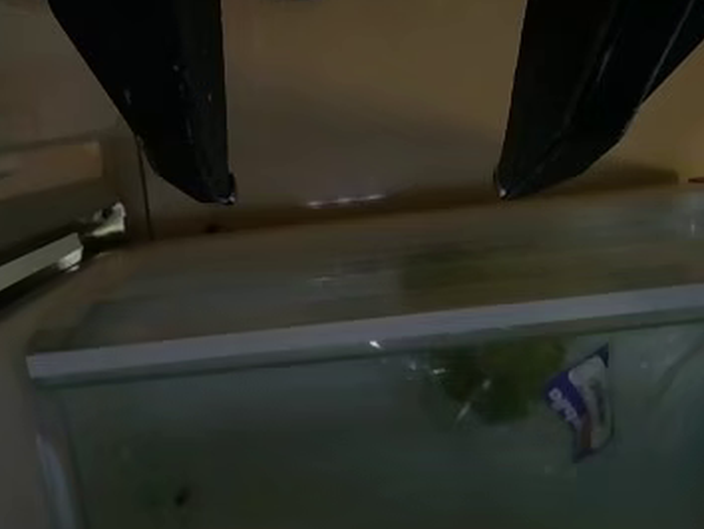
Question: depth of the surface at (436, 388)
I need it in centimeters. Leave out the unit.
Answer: 62.4

